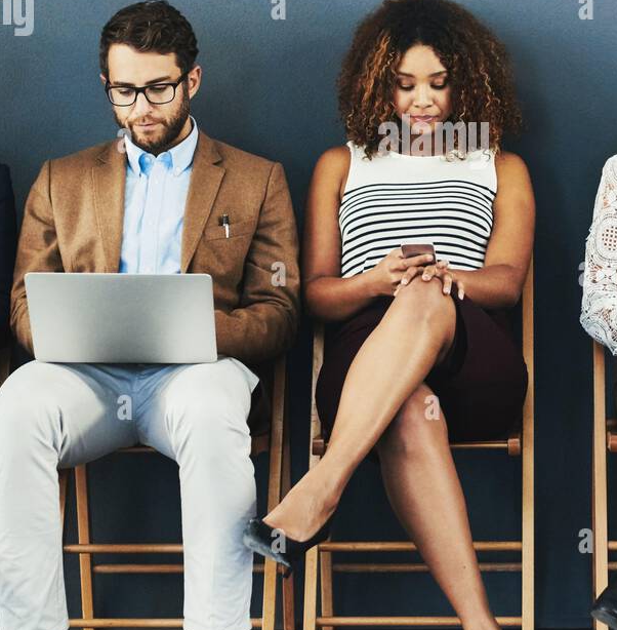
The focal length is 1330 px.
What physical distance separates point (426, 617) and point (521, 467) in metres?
0.41

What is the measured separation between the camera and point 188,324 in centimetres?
271

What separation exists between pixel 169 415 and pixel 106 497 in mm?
804

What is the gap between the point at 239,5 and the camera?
3.39m

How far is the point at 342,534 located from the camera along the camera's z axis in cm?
339

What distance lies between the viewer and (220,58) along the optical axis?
3.41m

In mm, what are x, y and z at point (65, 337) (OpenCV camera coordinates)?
(-484, 41, 2747)

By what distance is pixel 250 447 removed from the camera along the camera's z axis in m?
2.78

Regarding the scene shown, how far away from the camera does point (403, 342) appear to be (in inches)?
104

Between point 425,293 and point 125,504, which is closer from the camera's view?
point 425,293

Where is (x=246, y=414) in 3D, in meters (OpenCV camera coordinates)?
(-0.12, 0.20, 2.72)

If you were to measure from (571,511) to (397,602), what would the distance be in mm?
486

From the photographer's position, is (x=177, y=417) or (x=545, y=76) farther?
(x=545, y=76)

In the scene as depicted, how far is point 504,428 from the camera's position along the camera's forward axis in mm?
2848

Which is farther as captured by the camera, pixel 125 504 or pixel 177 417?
pixel 125 504

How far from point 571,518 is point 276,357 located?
877mm

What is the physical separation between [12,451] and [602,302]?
129cm

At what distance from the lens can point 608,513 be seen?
3.29m

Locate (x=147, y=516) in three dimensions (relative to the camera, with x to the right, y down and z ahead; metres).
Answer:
(-0.40, 0.50, 3.44)

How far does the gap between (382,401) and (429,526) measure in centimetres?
27

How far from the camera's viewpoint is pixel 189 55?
307cm
